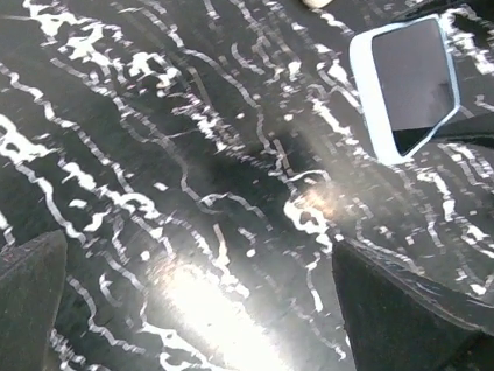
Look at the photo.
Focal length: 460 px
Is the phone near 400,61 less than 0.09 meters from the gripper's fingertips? No
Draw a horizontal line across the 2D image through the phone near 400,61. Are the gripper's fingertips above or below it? Below
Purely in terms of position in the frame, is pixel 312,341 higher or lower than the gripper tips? Lower
